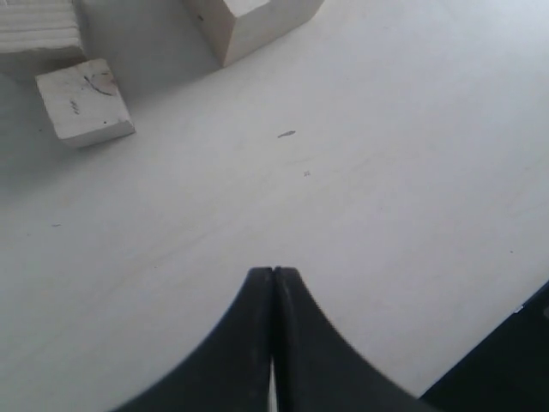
### Now find how far the striped-grain cube near (39, 35) is from the large pale wood cube near (258, 21). Tell me briefly.
That's roughly 12.1 centimeters.

### For a 9 centimeters opening, is the small chipped cube near (84, 100) narrow enough?
yes

### How far does the small chipped cube near (84, 100) lie from the point of view of this shot? Tell me briefly.
The depth is 24.4 centimeters.

